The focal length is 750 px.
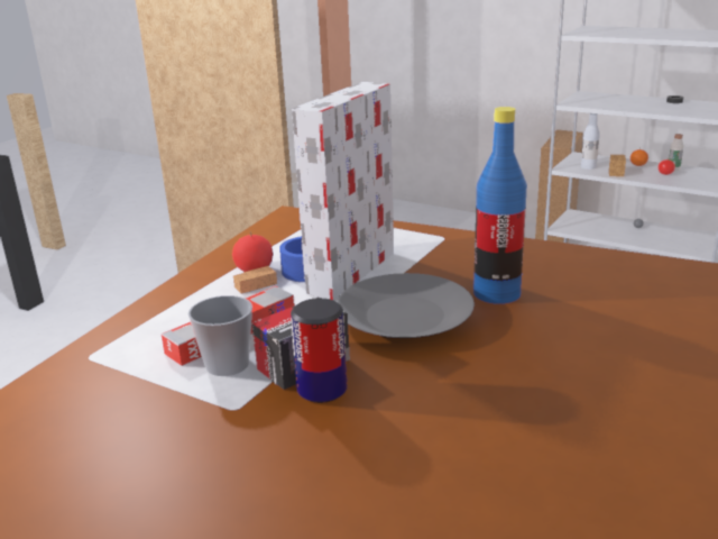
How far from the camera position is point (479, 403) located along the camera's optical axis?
951 mm

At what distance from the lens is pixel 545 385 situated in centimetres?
98.1

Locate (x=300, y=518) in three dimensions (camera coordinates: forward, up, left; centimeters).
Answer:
(78.1, -25.8, 6.1)

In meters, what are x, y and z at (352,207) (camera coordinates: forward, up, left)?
(1.221, 0.101, 0.010)

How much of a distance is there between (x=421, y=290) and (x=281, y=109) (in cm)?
149.7

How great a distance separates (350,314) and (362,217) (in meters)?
0.193

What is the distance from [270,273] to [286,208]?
38.0 cm

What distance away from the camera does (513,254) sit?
1159 mm

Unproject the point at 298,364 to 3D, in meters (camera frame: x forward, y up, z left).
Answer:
(0.951, -0.120, 0.076)

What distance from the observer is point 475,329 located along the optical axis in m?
1.121

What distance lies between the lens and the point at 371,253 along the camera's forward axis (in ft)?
4.291

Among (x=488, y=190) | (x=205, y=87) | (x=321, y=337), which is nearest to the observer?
(x=321, y=337)

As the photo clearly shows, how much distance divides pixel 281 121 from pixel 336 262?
4.814 ft

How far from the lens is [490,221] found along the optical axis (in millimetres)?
1138

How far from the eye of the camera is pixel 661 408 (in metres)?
0.928

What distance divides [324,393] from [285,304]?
0.243 metres

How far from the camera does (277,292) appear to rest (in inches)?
46.38

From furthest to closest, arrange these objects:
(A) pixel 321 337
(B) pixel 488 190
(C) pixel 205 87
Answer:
(C) pixel 205 87, (B) pixel 488 190, (A) pixel 321 337

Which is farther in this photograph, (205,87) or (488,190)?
(205,87)

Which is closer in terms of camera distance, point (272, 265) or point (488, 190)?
point (488, 190)

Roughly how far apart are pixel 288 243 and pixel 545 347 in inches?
19.50

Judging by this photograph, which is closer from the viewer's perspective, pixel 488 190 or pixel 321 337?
pixel 321 337

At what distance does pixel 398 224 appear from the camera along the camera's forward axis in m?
1.517
